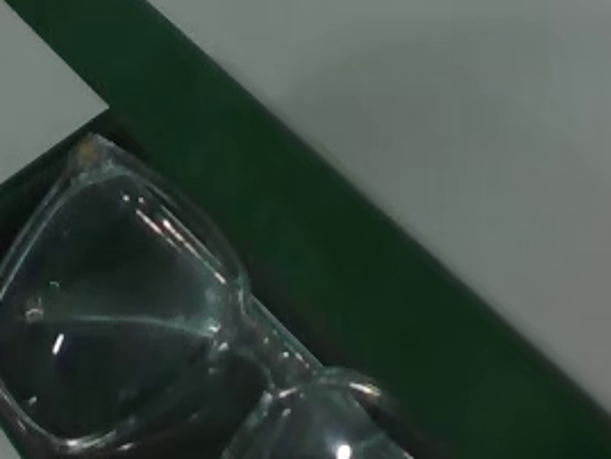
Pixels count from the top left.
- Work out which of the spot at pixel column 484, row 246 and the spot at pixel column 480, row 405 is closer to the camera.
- Going with the spot at pixel column 480, row 405.
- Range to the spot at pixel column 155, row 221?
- I'd estimate 10.7 in.
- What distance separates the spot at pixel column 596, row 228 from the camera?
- It's 10.6 in away.
